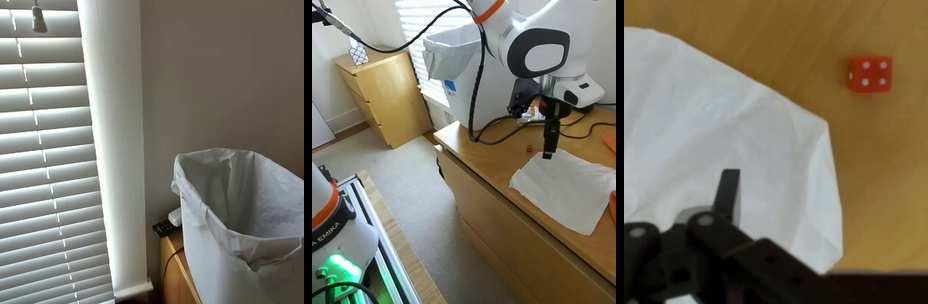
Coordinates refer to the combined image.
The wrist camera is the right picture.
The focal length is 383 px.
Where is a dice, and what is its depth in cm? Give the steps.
Location: (869, 75)
Opposite edges: (847, 74), (891, 74)
Span in the image = 891 - 847 = 44 px
True span ~ 1.8 cm
Distance = focal length * true span / span in the image = 383 * 1.8 / 44 = 15.7 cm
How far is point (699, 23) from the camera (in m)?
0.168
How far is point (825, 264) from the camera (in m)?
0.179
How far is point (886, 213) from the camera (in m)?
0.194
